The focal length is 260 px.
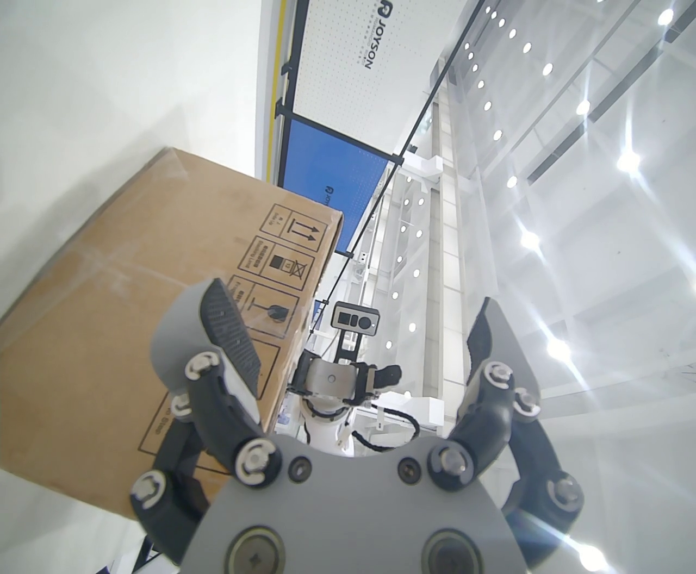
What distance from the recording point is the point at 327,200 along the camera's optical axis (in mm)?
2750

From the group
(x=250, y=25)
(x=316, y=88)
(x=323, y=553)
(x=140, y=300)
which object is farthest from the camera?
(x=316, y=88)

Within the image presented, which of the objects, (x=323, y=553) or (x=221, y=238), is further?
(x=221, y=238)

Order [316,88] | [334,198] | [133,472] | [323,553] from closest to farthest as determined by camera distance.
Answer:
[323,553] → [133,472] → [316,88] → [334,198]

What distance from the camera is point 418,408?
5772mm

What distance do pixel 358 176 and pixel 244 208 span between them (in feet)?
8.110

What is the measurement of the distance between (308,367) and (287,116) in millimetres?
2452

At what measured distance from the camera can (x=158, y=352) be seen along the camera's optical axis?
8.2 centimetres

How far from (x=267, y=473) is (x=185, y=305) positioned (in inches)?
2.47

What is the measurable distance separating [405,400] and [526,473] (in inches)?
251.98

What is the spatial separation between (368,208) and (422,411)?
4.854m

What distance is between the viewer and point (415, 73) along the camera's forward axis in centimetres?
175.3

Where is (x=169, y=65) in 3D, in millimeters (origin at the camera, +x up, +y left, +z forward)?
(162, 135, 176)

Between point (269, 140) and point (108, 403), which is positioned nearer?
point (108, 403)

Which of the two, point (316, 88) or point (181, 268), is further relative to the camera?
point (316, 88)

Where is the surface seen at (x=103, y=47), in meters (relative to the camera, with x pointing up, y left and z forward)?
(0.131, 0.138, 0.125)

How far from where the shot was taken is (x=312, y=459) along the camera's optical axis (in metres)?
0.063

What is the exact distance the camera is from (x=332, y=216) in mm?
238

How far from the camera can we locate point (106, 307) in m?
0.144

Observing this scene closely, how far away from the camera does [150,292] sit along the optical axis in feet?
0.512

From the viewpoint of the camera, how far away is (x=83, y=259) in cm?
15.0

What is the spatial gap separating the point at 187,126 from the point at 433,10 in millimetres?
2071

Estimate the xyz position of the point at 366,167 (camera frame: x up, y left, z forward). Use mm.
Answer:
(1103, -114, 2377)
